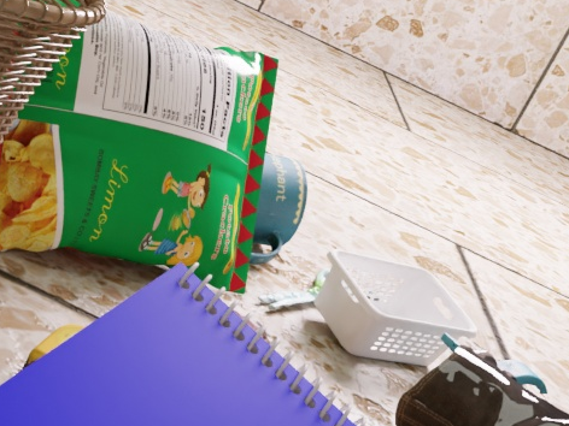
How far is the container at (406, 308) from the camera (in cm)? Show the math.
Edges: (316, 296), (477, 332)
Actual size ~ 13.5 cm
Apparent size = sqrt((477 - 316)**2 + (332 - 296)**2) = 165 px
Focal length ~ 1110 px
Depth = focal length * actual size / apparent size = 1110 * 13.5 / 165 = 90.8 cm
